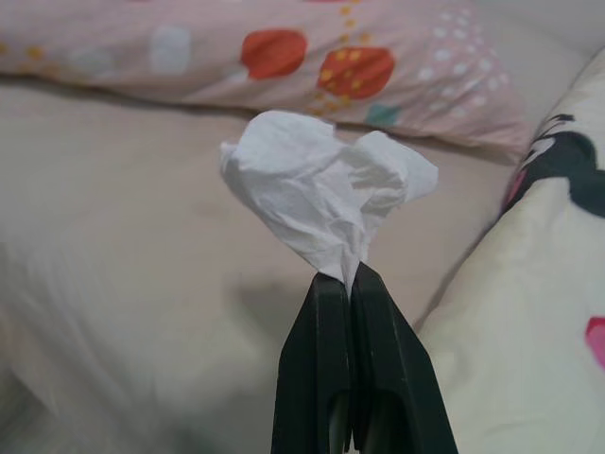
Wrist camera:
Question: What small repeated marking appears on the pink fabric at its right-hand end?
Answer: White polka dots

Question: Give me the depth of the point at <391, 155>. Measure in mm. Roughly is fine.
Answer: About 102 mm

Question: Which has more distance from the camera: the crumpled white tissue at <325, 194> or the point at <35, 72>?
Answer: The point at <35, 72>

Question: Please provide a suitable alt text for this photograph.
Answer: A dark gripper holds a crumpled white tissue above a bed with patterned fabrics.

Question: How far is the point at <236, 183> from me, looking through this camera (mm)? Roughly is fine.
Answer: About 101 mm

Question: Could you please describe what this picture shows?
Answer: The picture shows a dark two-fingered gripper pinching a crumpled white piece of thin material over a pale sheet, with a pink patterned pillow behind it and a white printed fabric to the right.

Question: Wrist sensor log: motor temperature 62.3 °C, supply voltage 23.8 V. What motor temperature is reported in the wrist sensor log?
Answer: 62.3 °C

